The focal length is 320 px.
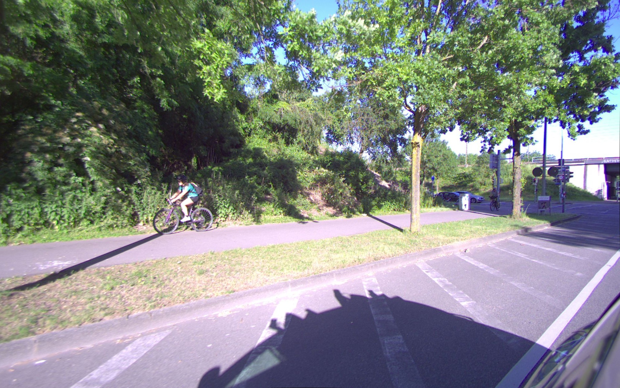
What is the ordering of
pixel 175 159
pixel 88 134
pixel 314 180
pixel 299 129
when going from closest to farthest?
pixel 88 134 → pixel 314 180 → pixel 299 129 → pixel 175 159

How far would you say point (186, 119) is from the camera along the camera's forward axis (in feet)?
52.6

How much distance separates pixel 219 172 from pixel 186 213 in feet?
16.4

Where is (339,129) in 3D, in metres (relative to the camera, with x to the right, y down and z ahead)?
(3.05, -5.28, 28.74)

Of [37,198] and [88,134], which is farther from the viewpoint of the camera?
[88,134]

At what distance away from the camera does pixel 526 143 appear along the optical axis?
53.4ft

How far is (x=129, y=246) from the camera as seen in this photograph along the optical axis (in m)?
7.16

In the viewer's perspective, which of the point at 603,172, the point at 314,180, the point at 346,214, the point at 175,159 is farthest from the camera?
the point at 603,172

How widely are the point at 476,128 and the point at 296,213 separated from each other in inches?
467

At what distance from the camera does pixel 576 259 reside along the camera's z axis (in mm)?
7257

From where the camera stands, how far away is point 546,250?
8.24m

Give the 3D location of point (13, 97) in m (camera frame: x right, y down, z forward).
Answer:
(-13.50, -4.12, 14.79)

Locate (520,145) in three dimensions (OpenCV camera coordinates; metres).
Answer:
(11.09, -2.24, 16.54)

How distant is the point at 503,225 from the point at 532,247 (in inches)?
176

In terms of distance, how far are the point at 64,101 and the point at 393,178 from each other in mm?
23146

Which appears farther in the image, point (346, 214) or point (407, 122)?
point (346, 214)

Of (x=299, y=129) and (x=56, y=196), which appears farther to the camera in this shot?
(x=299, y=129)

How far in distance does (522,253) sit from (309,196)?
10.1m

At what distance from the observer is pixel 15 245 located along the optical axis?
22.7ft

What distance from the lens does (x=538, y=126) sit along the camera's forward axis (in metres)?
15.0

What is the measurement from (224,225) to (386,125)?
61.5ft

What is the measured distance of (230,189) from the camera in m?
11.7

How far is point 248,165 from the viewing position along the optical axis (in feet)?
53.9
